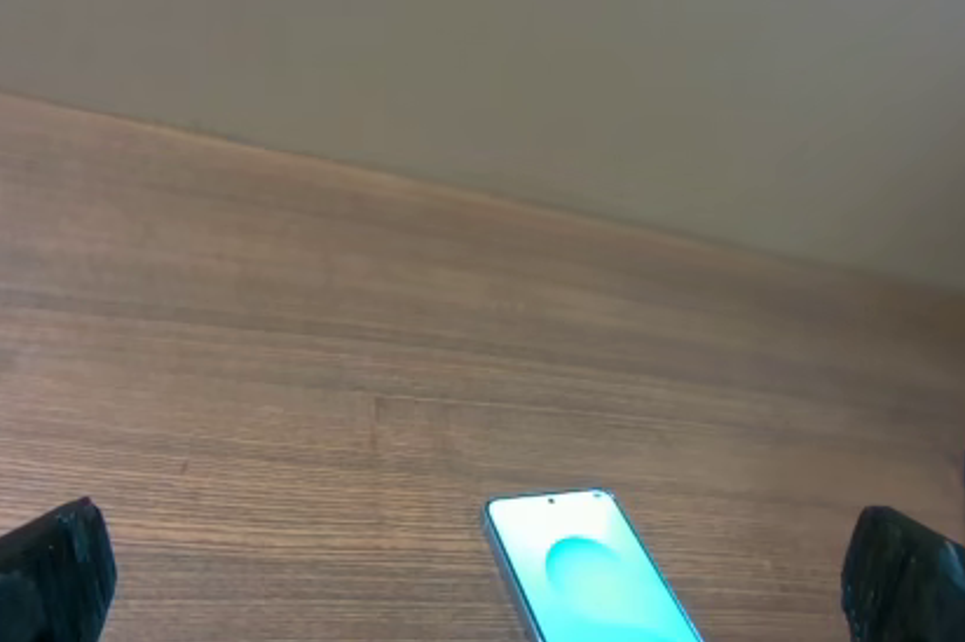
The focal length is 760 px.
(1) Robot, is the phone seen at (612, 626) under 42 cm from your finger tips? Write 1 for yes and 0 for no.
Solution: 1
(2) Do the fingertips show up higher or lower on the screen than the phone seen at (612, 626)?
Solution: higher
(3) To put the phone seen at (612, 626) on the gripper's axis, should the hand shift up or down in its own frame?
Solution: down
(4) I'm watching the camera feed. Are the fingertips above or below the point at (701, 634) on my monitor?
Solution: above
